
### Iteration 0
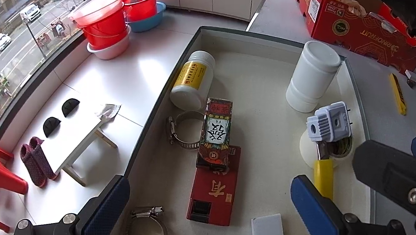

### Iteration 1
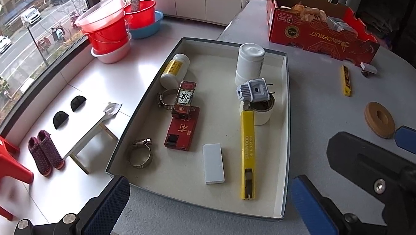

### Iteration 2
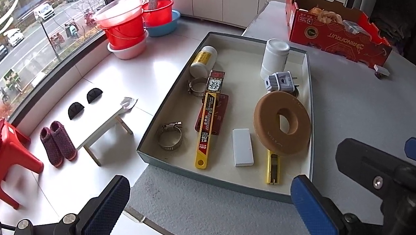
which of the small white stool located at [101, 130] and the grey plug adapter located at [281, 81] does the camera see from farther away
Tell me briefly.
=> The more distant is the small white stool.
